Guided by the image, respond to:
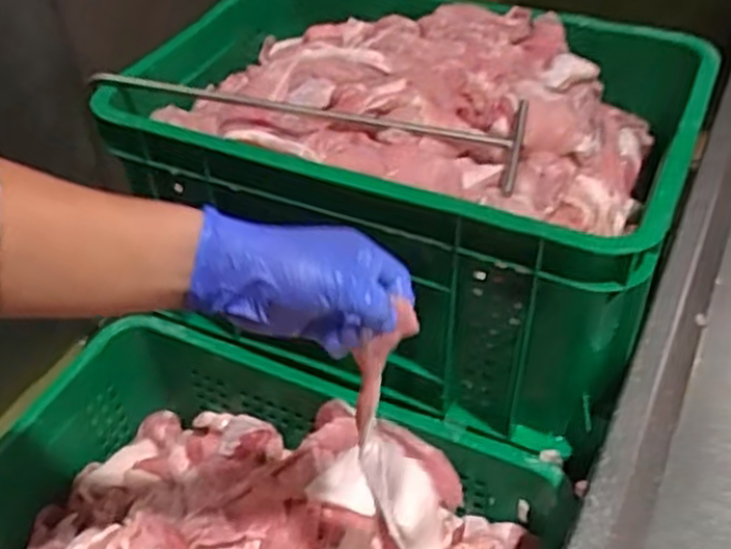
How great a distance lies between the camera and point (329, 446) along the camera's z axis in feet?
2.609

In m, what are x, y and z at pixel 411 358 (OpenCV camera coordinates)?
(0.043, 0.078, 0.746)

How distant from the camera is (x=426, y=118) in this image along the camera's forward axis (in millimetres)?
718

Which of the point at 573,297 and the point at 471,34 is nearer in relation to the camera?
the point at 573,297

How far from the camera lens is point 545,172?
68.2 centimetres

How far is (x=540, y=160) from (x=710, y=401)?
0.255 m

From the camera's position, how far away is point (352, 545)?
0.705 m

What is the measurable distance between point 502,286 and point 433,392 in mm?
161

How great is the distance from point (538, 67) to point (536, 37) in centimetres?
6.8

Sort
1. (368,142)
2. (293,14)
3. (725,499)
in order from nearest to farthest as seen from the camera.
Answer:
1. (725,499)
2. (368,142)
3. (293,14)

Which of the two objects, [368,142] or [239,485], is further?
[239,485]

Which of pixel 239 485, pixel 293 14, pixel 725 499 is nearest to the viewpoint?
pixel 725 499

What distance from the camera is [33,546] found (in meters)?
0.798

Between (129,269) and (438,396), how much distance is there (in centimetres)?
37.9

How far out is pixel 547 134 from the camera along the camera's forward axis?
0.727 m

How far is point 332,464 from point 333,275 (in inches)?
14.01

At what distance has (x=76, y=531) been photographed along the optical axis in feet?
2.662

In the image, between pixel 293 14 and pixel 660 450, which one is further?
pixel 293 14

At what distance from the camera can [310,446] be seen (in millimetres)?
803

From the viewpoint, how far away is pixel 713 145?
0.903 m

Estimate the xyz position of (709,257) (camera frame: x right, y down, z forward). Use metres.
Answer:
(0.339, -0.017, 0.794)

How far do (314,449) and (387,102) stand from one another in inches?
13.60

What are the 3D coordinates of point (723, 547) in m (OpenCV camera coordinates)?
(0.261, 0.199, 0.588)
